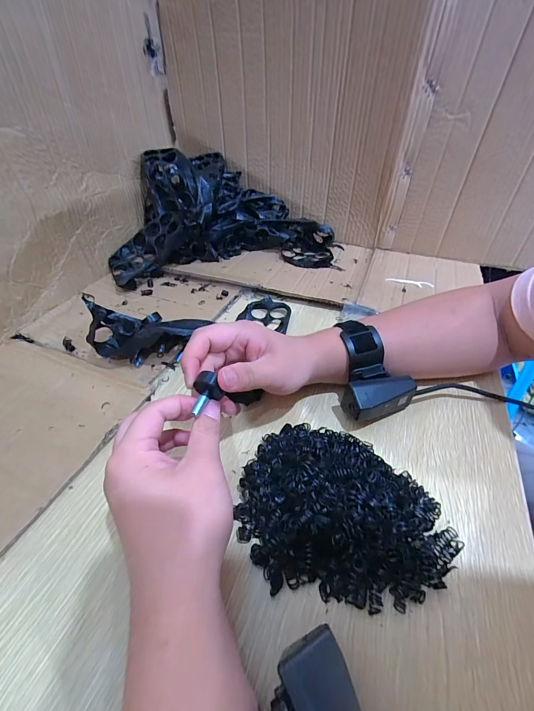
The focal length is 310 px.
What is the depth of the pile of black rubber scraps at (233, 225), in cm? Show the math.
Opposite edges: (108, 261), (335, 236)
True span ≈ 39.9 cm
Span in pixels = √((335 − 108)² + (261 − 236)²) = 228 px
Depth = focal length × true span / span in pixels = 310 × 39.9 / 228 = 54.2 cm
